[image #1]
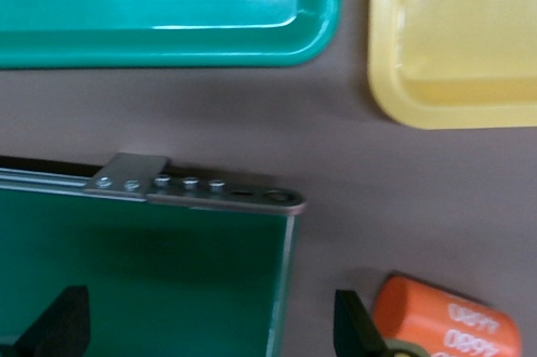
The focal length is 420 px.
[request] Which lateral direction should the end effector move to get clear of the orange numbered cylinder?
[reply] left
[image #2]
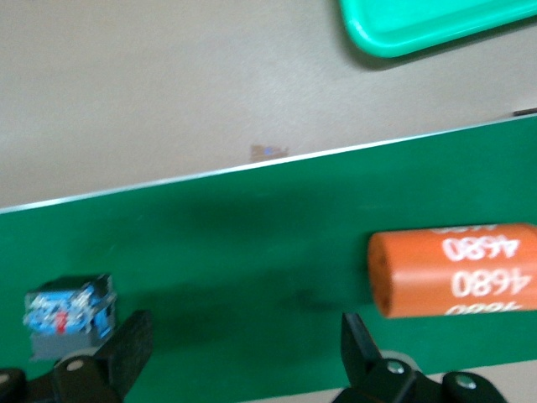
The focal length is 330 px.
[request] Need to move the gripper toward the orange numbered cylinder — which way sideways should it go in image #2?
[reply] right
